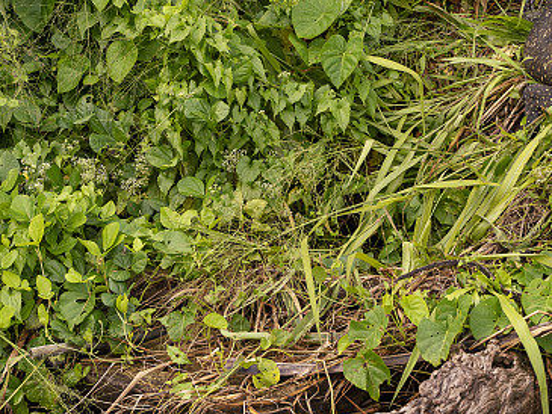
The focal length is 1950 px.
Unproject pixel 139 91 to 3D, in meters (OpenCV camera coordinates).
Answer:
(-0.50, -0.43, 7.22)

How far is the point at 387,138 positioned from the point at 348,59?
529 millimetres

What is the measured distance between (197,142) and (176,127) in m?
0.15

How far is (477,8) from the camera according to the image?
320 inches

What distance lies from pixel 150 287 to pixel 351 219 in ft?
2.89

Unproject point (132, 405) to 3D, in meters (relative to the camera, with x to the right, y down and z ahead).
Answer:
(-0.45, 0.62, 6.07)

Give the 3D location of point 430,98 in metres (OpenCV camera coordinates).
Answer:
(0.60, -0.42, 7.58)

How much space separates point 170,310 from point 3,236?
2.25 ft

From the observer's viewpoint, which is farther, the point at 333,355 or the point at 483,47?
the point at 483,47

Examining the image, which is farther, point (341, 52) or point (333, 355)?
point (341, 52)

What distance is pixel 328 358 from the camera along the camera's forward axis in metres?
6.00

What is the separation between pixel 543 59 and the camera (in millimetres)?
7024

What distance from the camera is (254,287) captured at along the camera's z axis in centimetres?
665

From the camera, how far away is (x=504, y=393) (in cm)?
516

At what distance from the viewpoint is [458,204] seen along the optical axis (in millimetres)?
7003

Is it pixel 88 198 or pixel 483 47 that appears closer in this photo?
pixel 88 198

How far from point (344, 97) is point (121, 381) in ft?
4.93

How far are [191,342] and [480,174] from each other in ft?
4.16

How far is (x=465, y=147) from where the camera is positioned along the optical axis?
7.27 metres

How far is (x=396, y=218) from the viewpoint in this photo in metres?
7.13

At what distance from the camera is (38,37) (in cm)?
740
